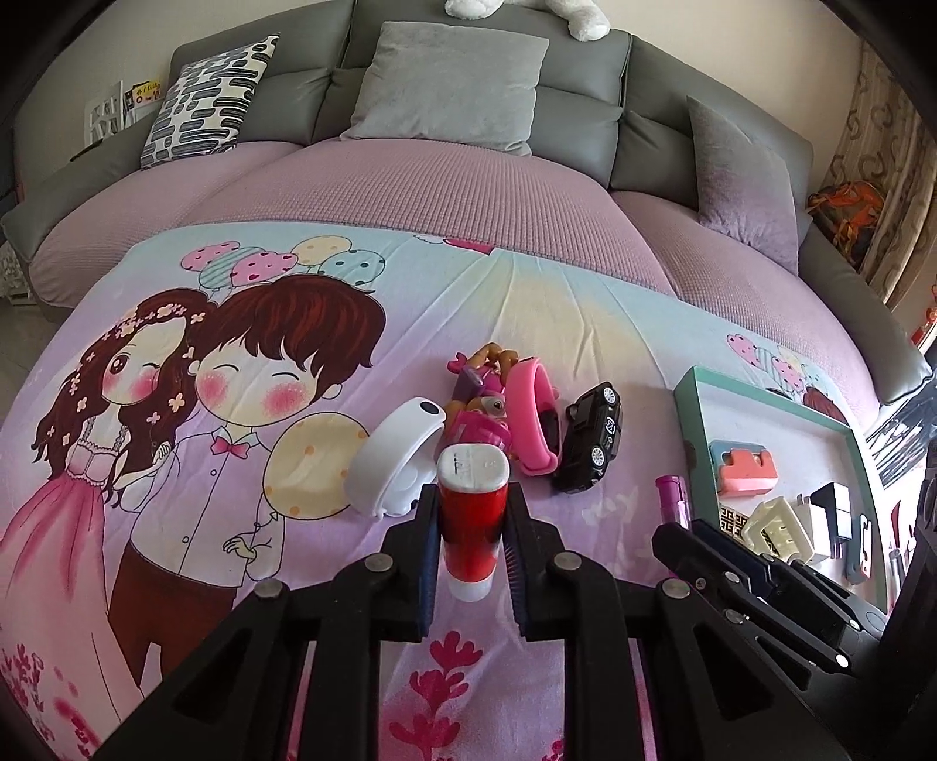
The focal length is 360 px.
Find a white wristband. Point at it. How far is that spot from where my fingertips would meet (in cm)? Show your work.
Where the fingertips would meet: pixel (466, 496), depth ≈ 13.1 cm
White wristband: pixel (399, 457), depth ≈ 14.8 cm
Ahead = object depth - fingertip depth = 14.8 - 13.1 = 1.7 cm
Right of the fingertips ≈ -2.8 cm
Down from the fingertips ≈ -1.2 cm
Straight-line distance = sqrt(ahead^2 + right^2 + down^2) = sqrt(1.7^2 + (-2.8)^2 + (-1.2)^2) = 3.5 cm
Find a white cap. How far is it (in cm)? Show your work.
Position in the image: (474, 468)
Edges: (437, 468), (509, 468)
Apparent size = 509 - 437 = 72 px
Actual size ≈ 2.0 cm
Distance from the camera = focal length * actual size / apparent size = 360 * 2.0 / 72 = 10.0 cm
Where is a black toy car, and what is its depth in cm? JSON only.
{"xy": [592, 436], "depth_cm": 18.7}
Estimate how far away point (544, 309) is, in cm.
28.6
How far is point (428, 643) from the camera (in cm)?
13.7
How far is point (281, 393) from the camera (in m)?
0.20
